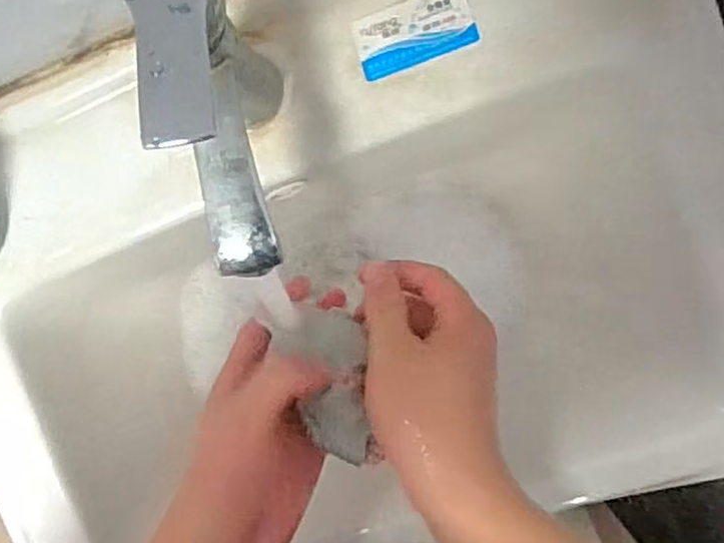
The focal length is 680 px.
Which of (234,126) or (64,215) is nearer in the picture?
(234,126)

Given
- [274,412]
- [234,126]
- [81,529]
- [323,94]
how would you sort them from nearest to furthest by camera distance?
[234,126] → [274,412] → [323,94] → [81,529]

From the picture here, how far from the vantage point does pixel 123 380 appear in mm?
468

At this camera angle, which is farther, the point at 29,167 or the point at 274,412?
the point at 29,167

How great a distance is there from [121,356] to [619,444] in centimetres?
33.1

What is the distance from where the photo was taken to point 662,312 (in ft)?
1.404

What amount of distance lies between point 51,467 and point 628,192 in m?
0.403

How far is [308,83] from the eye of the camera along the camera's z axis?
390mm

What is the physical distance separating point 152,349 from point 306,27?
252 millimetres

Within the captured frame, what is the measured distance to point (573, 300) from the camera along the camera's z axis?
1.510 feet

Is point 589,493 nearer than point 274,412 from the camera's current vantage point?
No

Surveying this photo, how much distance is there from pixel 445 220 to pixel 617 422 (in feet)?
0.562

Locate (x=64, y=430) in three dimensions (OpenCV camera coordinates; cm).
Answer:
(-19.9, 10.6, 43.2)

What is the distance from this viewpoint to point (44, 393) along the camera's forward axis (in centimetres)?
42.1

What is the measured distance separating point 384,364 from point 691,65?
23.5cm

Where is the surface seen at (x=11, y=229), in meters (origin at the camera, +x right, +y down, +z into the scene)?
(-0.222, -0.026, 0.405)

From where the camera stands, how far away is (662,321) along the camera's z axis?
42.8 cm

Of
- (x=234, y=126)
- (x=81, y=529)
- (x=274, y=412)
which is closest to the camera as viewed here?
(x=234, y=126)

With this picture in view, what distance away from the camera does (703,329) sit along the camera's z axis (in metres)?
0.418

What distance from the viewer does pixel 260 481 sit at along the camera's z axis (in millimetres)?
316

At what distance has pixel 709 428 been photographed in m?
0.414

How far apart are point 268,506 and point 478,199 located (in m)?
0.265

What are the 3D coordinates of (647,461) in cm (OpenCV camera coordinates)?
(16.6, 11.2, 42.3)
